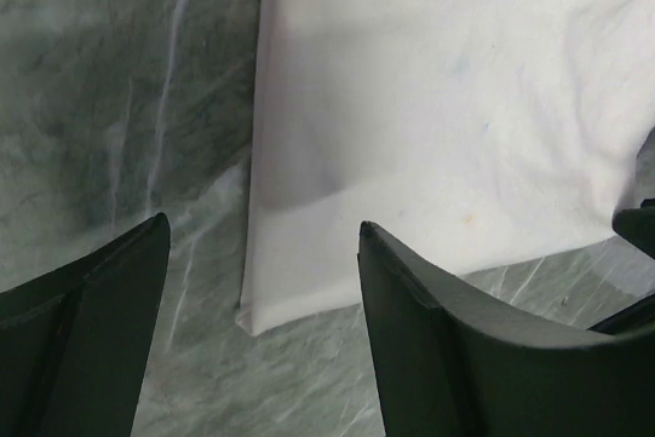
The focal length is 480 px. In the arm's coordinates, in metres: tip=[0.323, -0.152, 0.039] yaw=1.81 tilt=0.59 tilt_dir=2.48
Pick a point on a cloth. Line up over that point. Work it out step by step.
Cloth: at (465, 64)
Spot straight below the gripper: (228, 185)
Error right in the picture ≈ 0.091 m
Error up in the picture ≈ 0.037 m
Picture right, in the arm's axes = (cos(yaw), sin(yaw)) = (cos(1.81), sin(1.81)) = (-0.237, 0.972)
Picture up, in the arm's axes = (-sin(yaw), cos(yaw)) = (-0.972, -0.237)
Move = error right × picture right + error up × picture up = 0.091 × (-0.237, 0.972) + 0.037 × (-0.972, -0.237) = (-0.058, 0.080) m
New position = tip + move = (0.323, -0.152) + (-0.058, 0.080) = (0.265, -0.072) m
Length of the move = √((-0.058)² + 0.080²) = 0.099 m
Already lined up (within 0.02 m)? 0.099 ≥ 0.02, so no
